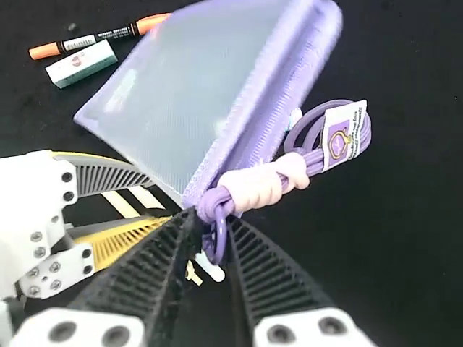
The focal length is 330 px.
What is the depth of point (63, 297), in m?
0.28
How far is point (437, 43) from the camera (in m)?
0.33
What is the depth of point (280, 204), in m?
0.31
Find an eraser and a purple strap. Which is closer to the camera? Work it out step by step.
Eraser: at (89, 61), depth ≈ 29.6 cm
Purple strap: at (215, 205), depth ≈ 12.3 cm
Compare the depths: 12.3 < 29.6
Closer: purple strap
